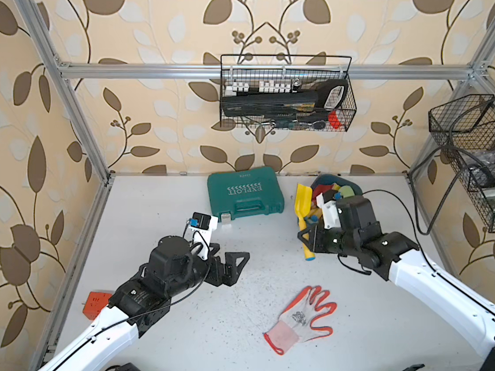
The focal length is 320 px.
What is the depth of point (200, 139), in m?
1.14
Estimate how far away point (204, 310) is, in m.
0.90
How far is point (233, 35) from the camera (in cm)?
87.8
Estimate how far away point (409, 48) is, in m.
0.89
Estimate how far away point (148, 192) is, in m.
1.18
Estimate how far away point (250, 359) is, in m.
0.83
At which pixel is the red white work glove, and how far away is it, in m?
(294, 323), 0.866 m
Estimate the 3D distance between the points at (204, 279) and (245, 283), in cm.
31.4
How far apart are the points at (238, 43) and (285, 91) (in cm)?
19.3
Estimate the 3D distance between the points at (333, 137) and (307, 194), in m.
0.37
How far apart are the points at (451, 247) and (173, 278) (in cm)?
95.8
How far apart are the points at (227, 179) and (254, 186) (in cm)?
10.9
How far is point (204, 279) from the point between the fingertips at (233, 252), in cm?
11.3
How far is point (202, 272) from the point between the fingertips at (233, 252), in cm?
12.1
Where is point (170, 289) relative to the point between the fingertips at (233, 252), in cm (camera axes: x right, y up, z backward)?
-11.2, -4.5, 15.6
